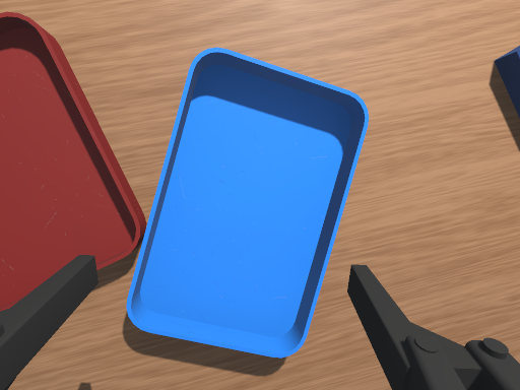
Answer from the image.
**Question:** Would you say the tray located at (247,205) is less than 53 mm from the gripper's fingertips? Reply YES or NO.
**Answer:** NO

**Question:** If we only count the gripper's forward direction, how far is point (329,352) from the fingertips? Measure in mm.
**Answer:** 76 mm

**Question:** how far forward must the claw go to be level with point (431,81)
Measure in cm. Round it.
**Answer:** 13 cm

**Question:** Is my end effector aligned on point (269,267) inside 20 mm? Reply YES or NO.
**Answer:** NO

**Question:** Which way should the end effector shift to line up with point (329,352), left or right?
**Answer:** right

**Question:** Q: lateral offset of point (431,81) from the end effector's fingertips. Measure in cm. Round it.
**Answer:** right by 13 cm

